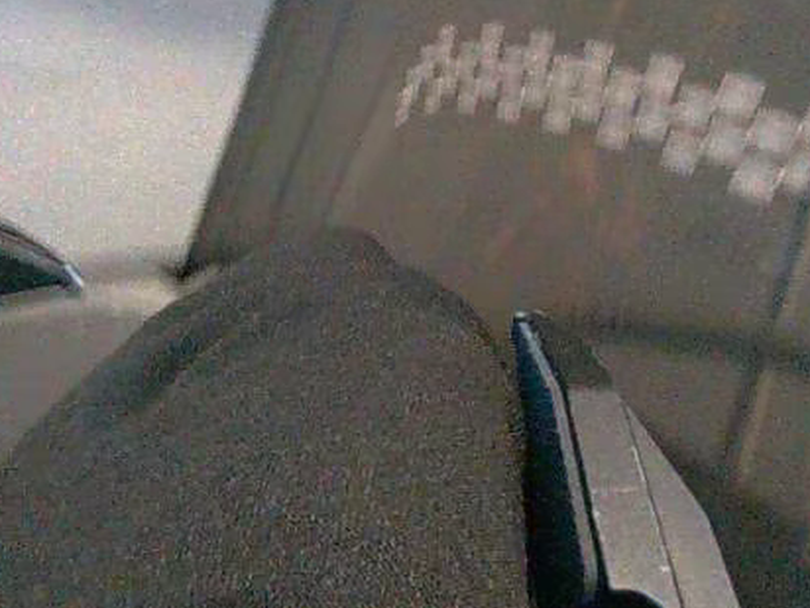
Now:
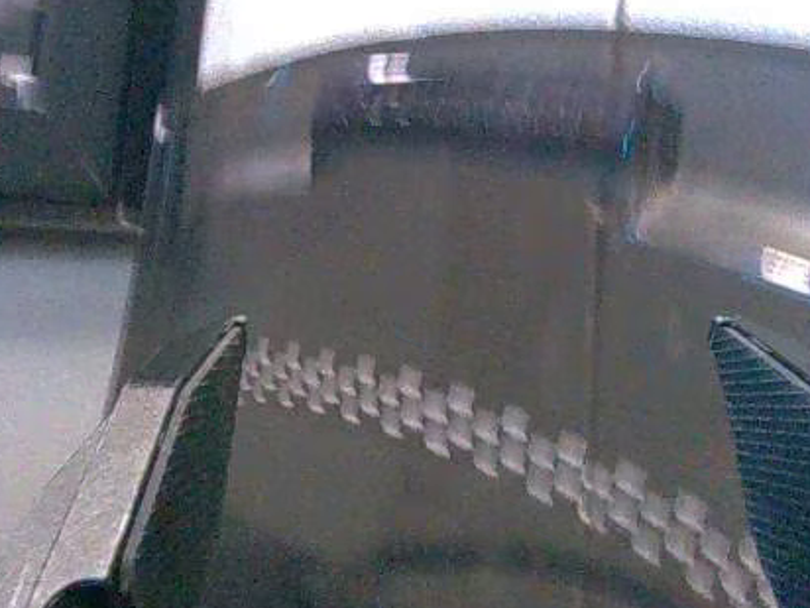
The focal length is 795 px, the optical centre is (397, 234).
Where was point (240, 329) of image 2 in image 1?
on the gripper
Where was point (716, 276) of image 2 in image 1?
out of view
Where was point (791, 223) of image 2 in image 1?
out of view
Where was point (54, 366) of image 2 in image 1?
[133, 63]
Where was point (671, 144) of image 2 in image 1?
out of view
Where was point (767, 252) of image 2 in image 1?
out of view
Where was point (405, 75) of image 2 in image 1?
out of view
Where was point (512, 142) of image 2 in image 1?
out of view
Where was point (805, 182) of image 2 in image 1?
out of view
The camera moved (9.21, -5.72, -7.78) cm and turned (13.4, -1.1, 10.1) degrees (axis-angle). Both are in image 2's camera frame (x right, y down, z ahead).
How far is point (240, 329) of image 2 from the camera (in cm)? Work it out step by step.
Same point in image 1: it moves with the camera, so can't triangulate
Depth by eye: about 11.0 cm
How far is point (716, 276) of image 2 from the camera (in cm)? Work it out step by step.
Same point in image 1: out of view, so can't triangulate
Depth by eye: about 23.9 cm
